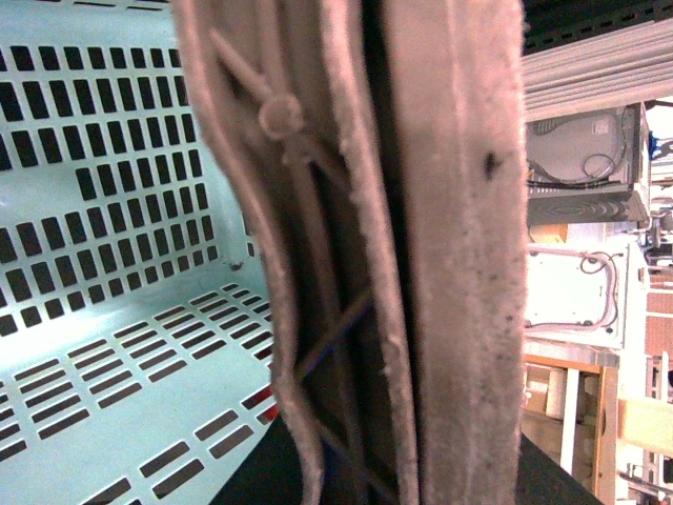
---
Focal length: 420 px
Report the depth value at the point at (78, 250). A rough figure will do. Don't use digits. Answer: twenty-eight centimetres
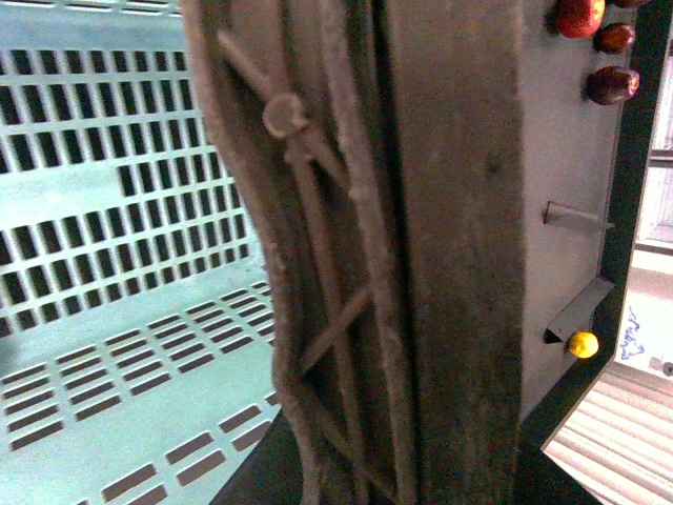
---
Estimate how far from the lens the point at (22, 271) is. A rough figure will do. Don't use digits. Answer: twenty-six centimetres
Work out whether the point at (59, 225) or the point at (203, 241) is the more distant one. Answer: the point at (203, 241)
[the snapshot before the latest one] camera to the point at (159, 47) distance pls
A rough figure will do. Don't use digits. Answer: twenty-eight centimetres
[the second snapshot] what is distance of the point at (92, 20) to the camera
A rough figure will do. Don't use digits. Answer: twenty-five centimetres
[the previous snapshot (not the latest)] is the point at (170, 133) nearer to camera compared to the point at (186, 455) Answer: nope
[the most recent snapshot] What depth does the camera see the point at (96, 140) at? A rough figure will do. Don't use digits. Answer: twenty-seven centimetres
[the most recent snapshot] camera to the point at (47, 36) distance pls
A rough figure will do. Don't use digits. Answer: twenty-four centimetres
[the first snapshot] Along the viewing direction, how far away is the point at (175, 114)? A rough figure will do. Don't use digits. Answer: thirty centimetres
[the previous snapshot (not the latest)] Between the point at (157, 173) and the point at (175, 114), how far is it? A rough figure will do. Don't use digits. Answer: four centimetres
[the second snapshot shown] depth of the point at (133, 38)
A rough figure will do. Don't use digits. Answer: twenty-seven centimetres
